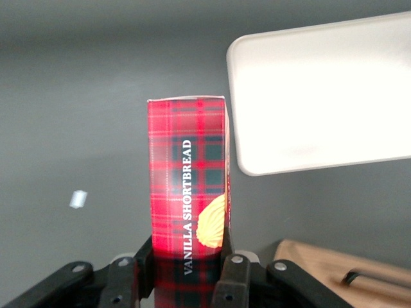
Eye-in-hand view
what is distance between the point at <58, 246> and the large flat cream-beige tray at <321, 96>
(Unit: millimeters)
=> approx. 642 mm
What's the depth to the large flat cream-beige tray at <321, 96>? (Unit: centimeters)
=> approx. 47.8 cm
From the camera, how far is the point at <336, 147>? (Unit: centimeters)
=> approx. 49.7 cm
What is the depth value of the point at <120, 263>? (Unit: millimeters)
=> approx. 114 mm
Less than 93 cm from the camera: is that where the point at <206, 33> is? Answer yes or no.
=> yes
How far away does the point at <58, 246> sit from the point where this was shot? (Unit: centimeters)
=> approx. 55.2 cm
